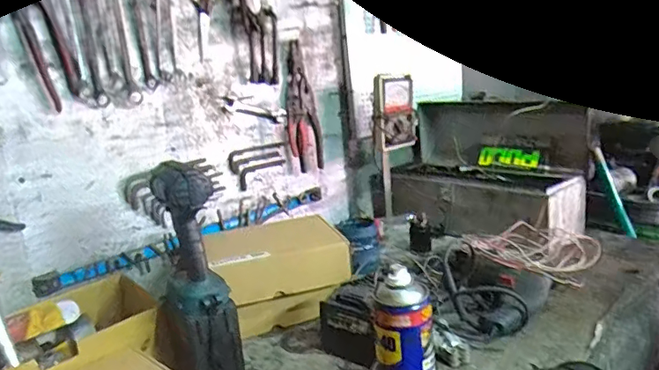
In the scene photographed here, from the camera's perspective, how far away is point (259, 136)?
1143 millimetres

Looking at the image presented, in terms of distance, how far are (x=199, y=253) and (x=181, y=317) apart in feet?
0.34

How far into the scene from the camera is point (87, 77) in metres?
0.89

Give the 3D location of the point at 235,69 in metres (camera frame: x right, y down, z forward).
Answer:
(-0.196, -0.242, 1.086)

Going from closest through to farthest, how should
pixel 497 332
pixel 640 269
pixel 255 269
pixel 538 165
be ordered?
pixel 497 332, pixel 255 269, pixel 640 269, pixel 538 165

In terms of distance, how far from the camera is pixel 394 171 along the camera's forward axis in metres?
1.34

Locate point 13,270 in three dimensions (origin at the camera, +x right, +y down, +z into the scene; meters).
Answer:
(-0.513, 0.138, 0.842)

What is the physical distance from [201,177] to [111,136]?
330mm

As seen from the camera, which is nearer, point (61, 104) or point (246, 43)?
point (61, 104)

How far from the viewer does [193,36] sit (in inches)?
39.94

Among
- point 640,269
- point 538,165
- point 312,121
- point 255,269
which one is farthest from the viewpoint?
point 538,165

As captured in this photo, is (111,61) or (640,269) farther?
(640,269)

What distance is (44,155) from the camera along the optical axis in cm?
85.6

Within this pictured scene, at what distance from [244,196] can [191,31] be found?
0.36 metres

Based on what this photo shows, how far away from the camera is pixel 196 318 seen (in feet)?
2.36

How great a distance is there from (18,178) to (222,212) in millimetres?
378

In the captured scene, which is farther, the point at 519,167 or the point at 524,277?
the point at 519,167

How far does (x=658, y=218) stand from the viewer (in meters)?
1.22

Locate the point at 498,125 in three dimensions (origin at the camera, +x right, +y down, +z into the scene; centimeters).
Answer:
(45.0, -15.9, 138.6)

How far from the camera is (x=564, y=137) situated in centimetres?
130.7

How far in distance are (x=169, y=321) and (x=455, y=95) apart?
1150 millimetres

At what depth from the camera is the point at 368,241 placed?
43.53 inches

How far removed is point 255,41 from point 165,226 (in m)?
0.42
